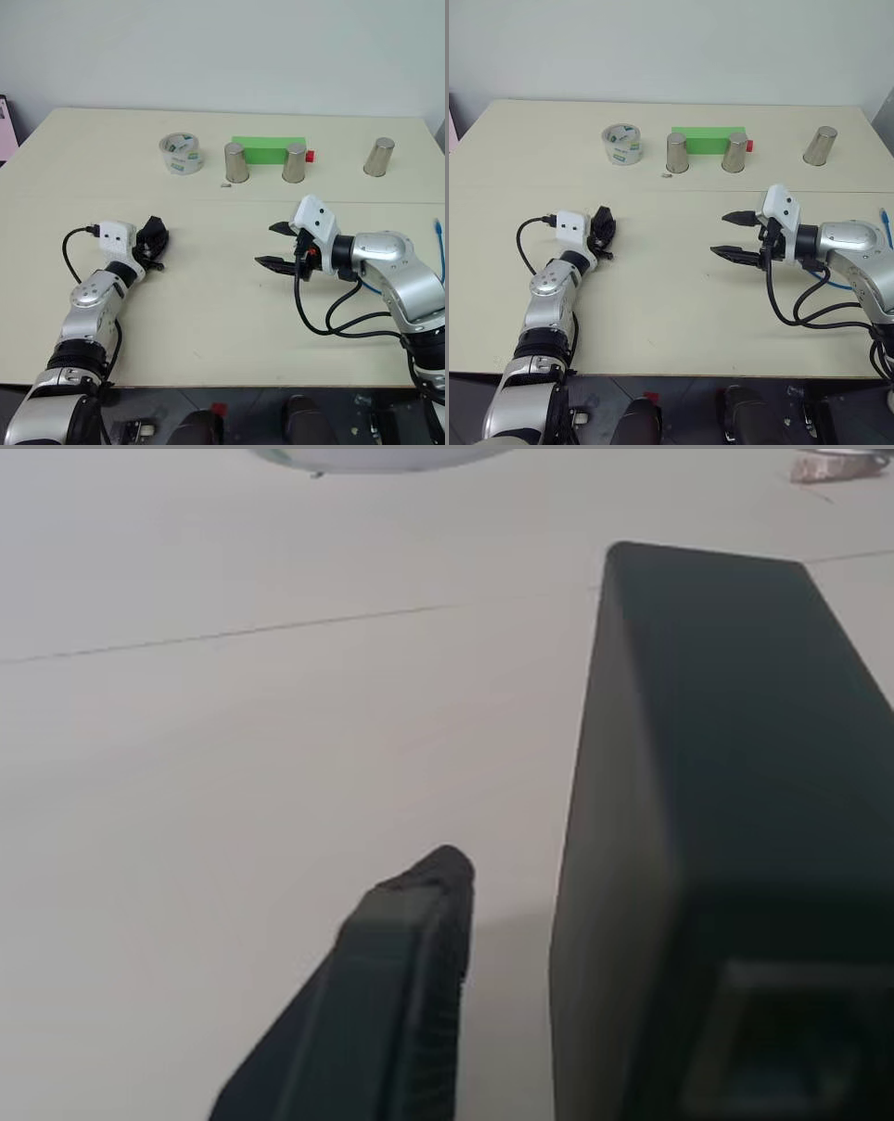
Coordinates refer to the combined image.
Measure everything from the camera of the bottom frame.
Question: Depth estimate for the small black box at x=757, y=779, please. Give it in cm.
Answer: About 6.1 cm

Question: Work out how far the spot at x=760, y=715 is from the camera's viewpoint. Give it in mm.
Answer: About 68 mm

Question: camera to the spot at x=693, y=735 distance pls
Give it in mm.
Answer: About 66 mm

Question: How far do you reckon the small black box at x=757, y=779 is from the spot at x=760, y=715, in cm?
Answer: About 0.9 cm

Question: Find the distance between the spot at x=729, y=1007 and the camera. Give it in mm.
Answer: About 59 mm

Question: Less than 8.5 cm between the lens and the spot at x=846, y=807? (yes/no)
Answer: Yes

